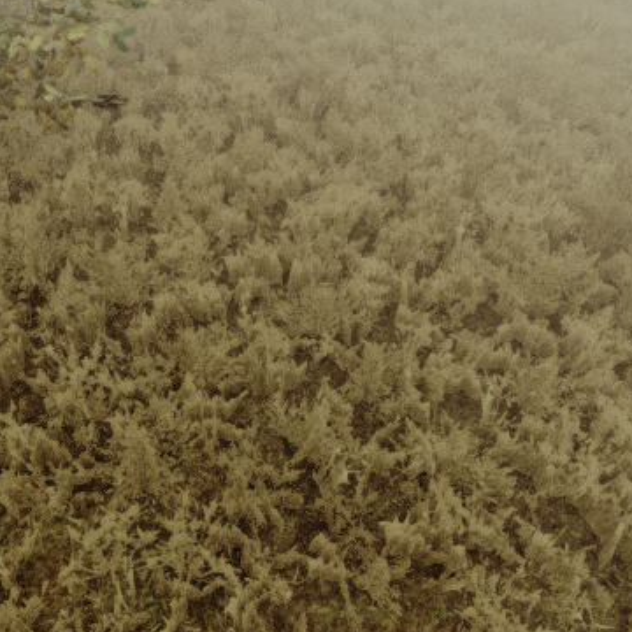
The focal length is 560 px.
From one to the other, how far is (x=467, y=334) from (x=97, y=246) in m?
3.38

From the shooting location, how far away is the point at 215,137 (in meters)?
5.93

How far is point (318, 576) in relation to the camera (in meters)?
3.74

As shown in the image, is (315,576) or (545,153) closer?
(315,576)

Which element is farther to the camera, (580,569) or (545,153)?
(545,153)

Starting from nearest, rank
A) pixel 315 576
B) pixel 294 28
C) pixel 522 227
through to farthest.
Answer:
pixel 315 576 < pixel 522 227 < pixel 294 28

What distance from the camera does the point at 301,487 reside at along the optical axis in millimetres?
4080

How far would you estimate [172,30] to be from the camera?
24.9 feet

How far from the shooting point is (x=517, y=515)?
13.8 ft

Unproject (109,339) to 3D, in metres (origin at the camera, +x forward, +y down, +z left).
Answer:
(4.27, 0.17, 1.62)

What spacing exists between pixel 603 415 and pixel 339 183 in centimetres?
321

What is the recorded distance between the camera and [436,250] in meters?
5.46

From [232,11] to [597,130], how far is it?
5.53 meters

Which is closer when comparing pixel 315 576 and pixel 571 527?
pixel 315 576

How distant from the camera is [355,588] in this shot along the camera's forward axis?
12.3ft

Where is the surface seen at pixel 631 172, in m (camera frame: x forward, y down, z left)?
(6.63, -1.66, -3.50)

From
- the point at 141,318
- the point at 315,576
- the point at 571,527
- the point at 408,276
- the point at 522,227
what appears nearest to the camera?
the point at 315,576

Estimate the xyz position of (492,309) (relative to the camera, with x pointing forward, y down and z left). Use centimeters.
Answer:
(542, -10, -158)

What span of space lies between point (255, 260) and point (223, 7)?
520 centimetres

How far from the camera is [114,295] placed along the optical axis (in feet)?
15.2

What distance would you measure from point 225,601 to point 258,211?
11.9 ft

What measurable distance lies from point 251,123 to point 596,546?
5.04 metres

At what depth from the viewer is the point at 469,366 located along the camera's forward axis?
15.2 feet
